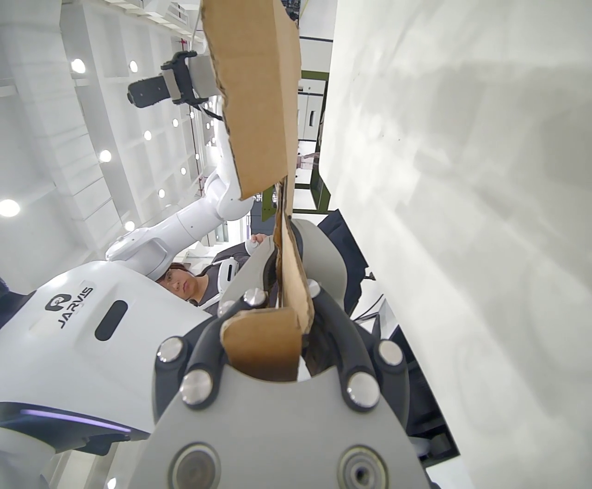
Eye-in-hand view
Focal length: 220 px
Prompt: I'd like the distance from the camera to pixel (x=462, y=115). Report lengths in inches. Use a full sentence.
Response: The distance between the lens and pixel (x=462, y=115) is 6.5 inches.

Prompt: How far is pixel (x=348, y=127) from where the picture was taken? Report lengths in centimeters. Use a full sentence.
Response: Relative to the camera, pixel (x=348, y=127) sits at a depth of 42.7 centimeters.

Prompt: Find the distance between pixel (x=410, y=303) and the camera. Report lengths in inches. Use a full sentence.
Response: Seen from the camera, pixel (x=410, y=303) lies at a depth of 9.3 inches.

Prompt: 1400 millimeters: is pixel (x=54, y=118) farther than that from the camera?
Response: yes

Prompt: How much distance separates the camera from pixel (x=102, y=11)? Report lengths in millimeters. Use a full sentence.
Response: The distance from the camera to pixel (x=102, y=11) is 3561 millimeters.

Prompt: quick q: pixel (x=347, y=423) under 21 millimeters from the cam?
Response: no

